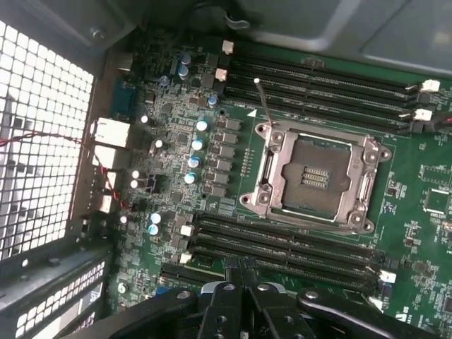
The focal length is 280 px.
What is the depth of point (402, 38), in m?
0.169
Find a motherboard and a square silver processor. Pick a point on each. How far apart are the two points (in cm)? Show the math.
Motherboard: at (301, 162), depth ~ 20.9 cm
Square silver processor: at (318, 171), depth ~ 21.0 cm
Gap in the image plane ~ 1.4 cm
Depth gap = 21.0 - 20.9 = 0.1 cm
Straight-line distance = sqrt(gap in the image plane**2 + depth gap**2) = sqrt(1.4**2 + 0.1**2) = 1.4 cm
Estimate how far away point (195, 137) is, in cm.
21.8
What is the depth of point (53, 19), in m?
0.133
